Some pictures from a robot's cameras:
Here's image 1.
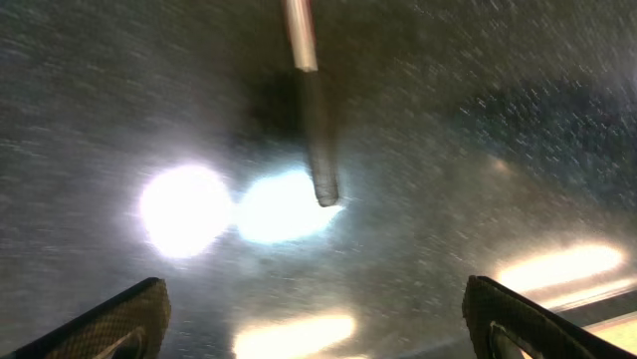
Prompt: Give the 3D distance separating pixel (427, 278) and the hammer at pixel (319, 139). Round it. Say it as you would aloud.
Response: Thirteen centimetres.

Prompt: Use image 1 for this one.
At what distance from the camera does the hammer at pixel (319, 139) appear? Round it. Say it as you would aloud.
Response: Nineteen centimetres.

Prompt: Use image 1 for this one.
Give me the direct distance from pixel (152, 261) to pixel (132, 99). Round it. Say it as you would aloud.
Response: Ten centimetres.

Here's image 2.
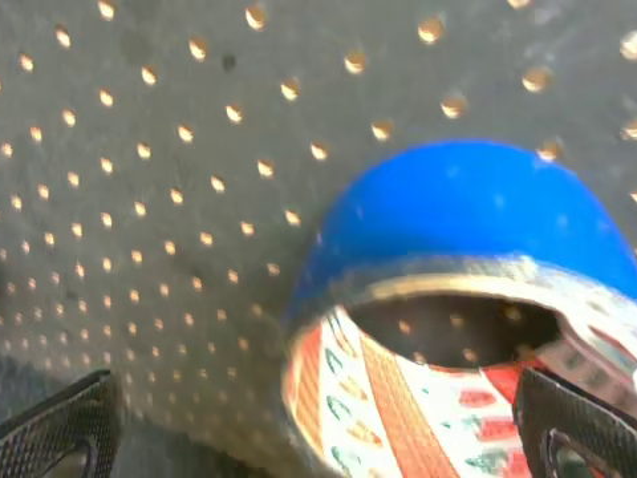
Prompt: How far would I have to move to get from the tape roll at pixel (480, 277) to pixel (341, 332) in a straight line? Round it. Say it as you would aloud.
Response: Eight centimetres.

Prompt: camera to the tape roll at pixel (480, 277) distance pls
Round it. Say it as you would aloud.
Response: Eight centimetres.

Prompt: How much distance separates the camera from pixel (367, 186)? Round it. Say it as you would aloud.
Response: Twelve centimetres.

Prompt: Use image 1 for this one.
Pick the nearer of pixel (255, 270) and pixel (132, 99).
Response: Pixel (132, 99).

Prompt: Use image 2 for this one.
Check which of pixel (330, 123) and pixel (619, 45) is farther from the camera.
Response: Pixel (330, 123).

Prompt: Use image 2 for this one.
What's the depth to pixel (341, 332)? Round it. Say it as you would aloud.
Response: Sixteen centimetres.

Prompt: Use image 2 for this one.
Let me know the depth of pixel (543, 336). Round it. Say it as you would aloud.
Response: Fourteen centimetres.

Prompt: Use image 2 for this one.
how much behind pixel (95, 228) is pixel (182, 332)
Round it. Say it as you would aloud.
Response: Three centimetres.

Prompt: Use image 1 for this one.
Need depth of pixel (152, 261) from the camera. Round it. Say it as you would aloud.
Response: Twenty centimetres.

